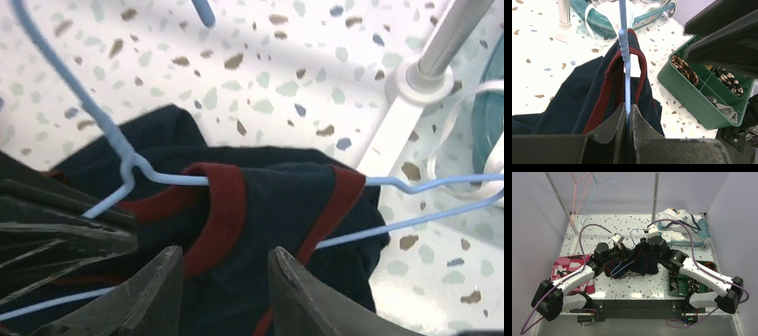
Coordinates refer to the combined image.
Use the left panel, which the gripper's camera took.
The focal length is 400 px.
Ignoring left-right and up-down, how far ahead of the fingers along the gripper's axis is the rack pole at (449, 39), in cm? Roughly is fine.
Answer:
Approx. 23 centimetres.
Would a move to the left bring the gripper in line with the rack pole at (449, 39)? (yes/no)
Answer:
No.
